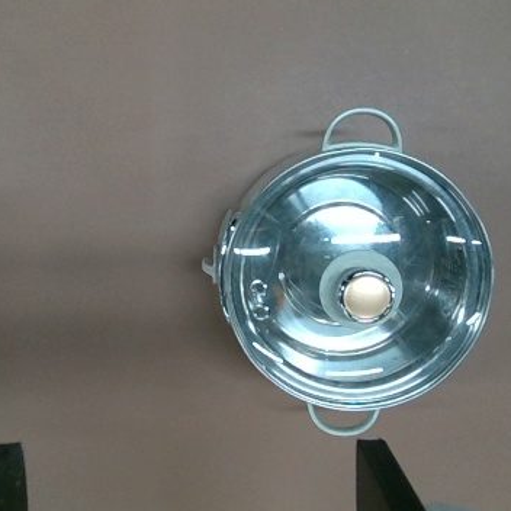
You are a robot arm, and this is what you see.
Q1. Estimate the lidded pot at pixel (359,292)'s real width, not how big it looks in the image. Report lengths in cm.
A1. 24.1

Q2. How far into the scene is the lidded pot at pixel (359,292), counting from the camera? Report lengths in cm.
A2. 45.7

